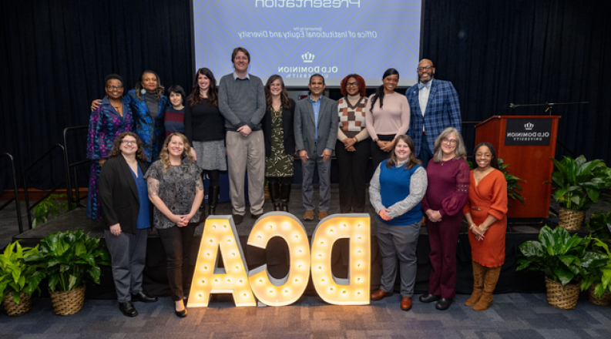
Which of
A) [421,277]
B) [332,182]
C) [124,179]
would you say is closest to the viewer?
[124,179]

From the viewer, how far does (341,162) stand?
3.28 meters

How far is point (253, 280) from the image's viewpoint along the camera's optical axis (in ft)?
8.70

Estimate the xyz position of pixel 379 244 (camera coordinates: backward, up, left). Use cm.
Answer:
(-275, -58, -57)

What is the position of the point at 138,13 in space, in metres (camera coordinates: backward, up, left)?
(-5.40, 2.37, 2.54)

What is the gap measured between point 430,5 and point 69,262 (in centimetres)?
562

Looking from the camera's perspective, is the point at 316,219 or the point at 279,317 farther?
the point at 316,219

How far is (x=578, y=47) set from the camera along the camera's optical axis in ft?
18.7

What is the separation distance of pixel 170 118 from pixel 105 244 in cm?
123

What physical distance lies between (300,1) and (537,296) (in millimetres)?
4358

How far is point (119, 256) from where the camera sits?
2539 mm

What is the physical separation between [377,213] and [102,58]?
202 inches

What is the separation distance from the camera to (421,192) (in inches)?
97.7

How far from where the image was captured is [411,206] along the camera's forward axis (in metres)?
2.49

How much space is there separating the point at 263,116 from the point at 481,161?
180cm

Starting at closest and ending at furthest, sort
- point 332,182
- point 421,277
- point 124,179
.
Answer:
point 124,179 < point 421,277 < point 332,182

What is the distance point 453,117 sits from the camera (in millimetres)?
3107

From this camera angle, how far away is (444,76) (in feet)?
18.5

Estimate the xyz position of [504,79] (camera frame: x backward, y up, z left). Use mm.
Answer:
(-5707, 1439, -3186)

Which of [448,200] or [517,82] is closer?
[448,200]

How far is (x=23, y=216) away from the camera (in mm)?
5121

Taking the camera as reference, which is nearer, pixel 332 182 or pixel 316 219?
pixel 316 219

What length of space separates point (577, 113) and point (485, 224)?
4.76m
